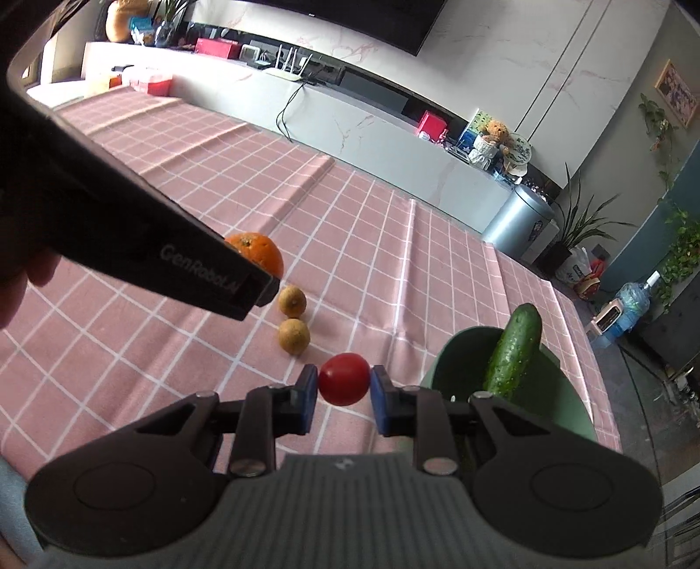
[request] What's the depth to the surface at (410, 169)?
[1] 3.6 feet
[2] 5.4 feet
[reply] [2]
[request] What's the depth to the surface at (426, 60)?
[1] 2.6 feet
[2] 8.4 feet
[3] 4.7 feet
[reply] [3]
[request] What's the depth to the surface at (256, 115)?
[1] 10.2 feet
[2] 2.6 feet
[3] 5.1 feet
[reply] [3]
[request] What's the depth to the surface at (496, 261)?
[1] 1.8 feet
[2] 1.0 feet
[3] 0.5 feet
[reply] [1]
[request] What's the depth to the surface at (419, 262)?
[1] 1.4 feet
[2] 2.1 feet
[3] 1.0 feet
[4] 0.6 feet
[reply] [1]
[request] What's the depth to the surface at (552, 57)?
[1] 2.4 feet
[2] 6.4 feet
[3] 3.9 feet
[reply] [3]
[request] If I'm looking through this camera, how far away is the surface at (472, 219)?
[1] 10.2 feet
[2] 5.6 feet
[reply] [2]
